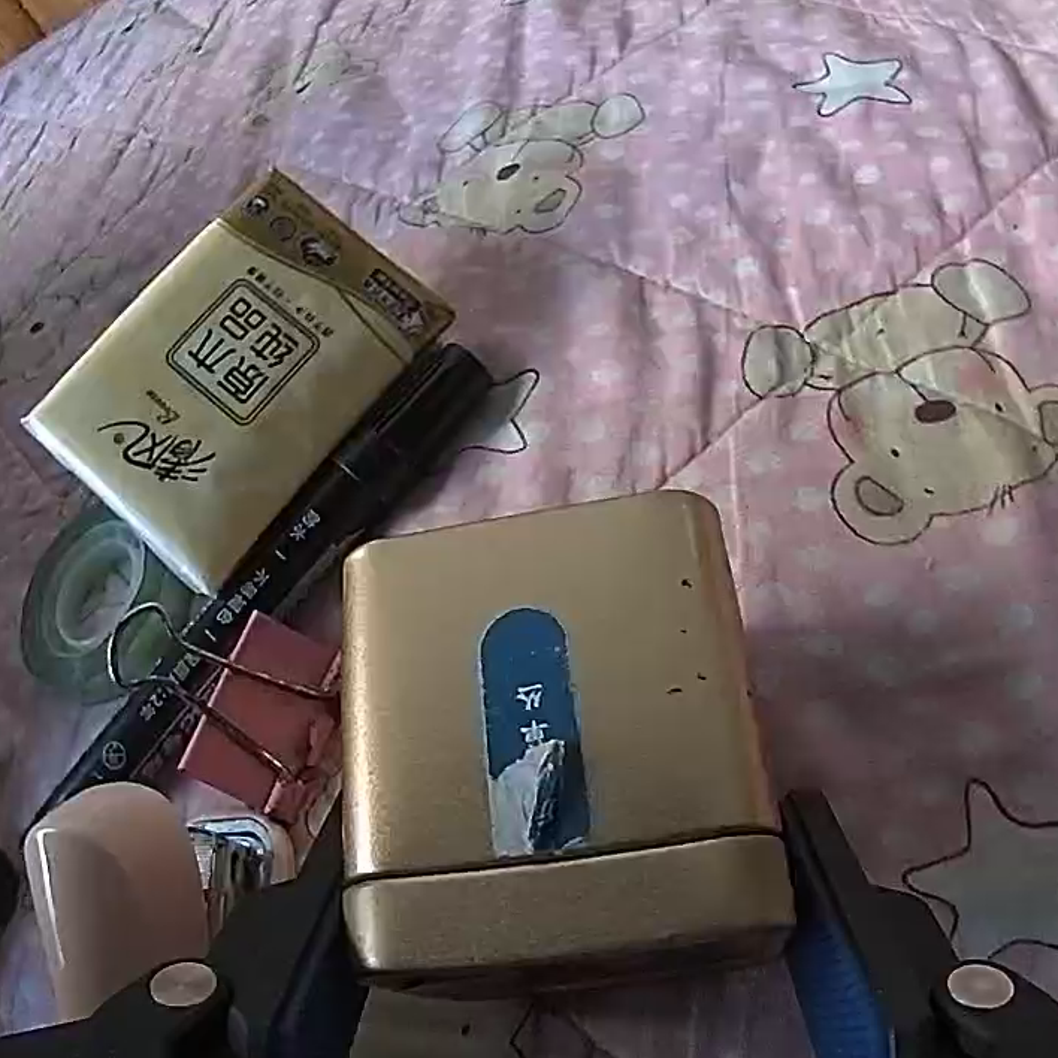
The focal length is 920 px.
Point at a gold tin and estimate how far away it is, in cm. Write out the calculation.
Position in the image: (561, 725)
Opposite edges: (345, 784), (754, 717)
Apparent size = √((754 - 345)² + (784 - 717)²) = 414 px
Actual size ≈ 4.3 cm
Distance = focal length · actual size / apparent size = 920 · 4.3 / 414 = 9.6 cm
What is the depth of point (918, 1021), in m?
0.070
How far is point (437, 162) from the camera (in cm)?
23.0
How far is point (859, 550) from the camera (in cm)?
14.1
